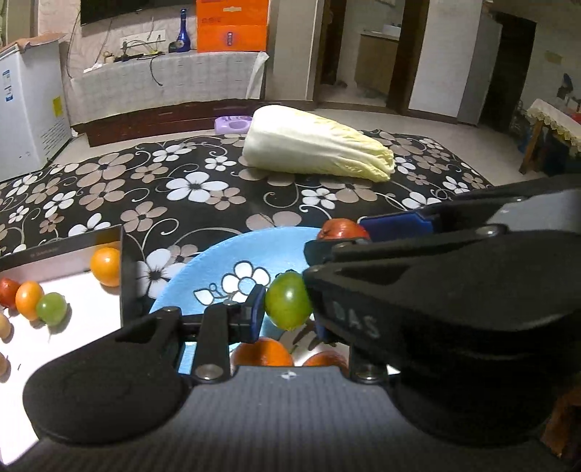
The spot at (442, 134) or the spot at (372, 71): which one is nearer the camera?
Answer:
spot at (442, 134)
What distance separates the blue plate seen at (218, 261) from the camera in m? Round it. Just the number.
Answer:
0.20
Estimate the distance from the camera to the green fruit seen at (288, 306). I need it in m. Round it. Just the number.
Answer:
0.14
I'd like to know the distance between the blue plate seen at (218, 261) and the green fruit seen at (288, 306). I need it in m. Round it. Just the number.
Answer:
0.08
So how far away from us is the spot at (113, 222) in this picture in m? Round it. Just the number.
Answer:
0.26
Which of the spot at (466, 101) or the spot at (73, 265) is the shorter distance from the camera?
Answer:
spot at (73, 265)
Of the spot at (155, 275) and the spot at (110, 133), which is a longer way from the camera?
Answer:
spot at (110, 133)
